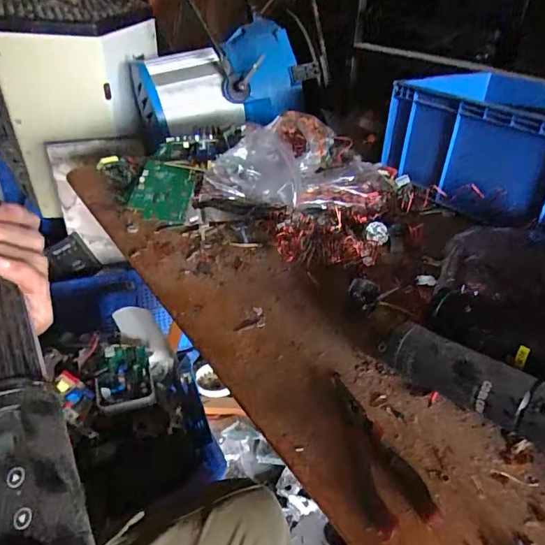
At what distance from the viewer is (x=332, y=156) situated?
0.970 metres

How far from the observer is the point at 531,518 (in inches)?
13.41

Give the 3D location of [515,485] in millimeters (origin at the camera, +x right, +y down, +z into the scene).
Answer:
(202, 178, 362)

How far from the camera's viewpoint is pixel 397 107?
825mm

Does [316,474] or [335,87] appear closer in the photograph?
[316,474]

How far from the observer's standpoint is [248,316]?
54.1cm

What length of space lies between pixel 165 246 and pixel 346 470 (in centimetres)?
43.3

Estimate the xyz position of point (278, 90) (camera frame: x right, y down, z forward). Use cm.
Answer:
(1.8, -50.8, 127.1)

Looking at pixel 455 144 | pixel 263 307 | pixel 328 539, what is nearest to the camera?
pixel 263 307

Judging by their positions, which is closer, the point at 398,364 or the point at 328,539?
the point at 398,364

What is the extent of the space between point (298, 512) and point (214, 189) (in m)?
0.785

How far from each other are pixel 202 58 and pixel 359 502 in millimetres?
1226

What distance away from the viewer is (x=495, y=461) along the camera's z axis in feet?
1.252

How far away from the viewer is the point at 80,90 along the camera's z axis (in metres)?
1.336

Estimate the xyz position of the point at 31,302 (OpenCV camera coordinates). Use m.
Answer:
(-0.155, 0.019, 0.297)

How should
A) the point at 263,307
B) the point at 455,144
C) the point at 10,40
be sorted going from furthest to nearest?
the point at 10,40, the point at 455,144, the point at 263,307

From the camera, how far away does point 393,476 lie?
1.177 ft

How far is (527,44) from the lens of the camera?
1.089 meters

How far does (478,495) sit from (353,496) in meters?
0.105

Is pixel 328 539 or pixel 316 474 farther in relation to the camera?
pixel 328 539

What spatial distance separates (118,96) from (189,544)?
1.230 metres

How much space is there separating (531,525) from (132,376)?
65.1cm

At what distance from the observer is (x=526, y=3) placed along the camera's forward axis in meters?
1.006
